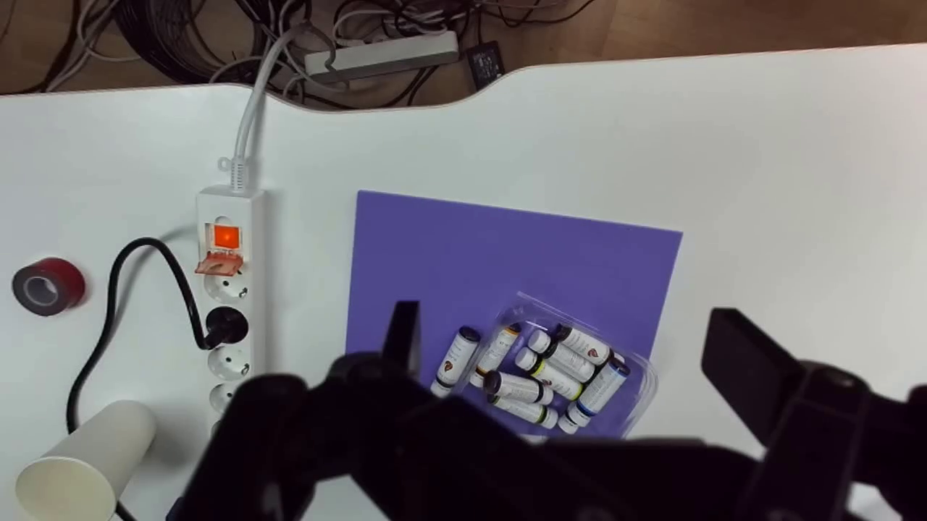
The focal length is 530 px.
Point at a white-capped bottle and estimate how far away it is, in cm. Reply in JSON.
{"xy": [497, 349], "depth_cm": 54.2}
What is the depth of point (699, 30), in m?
1.327
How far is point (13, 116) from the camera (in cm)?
47.0
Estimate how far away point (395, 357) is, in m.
0.125
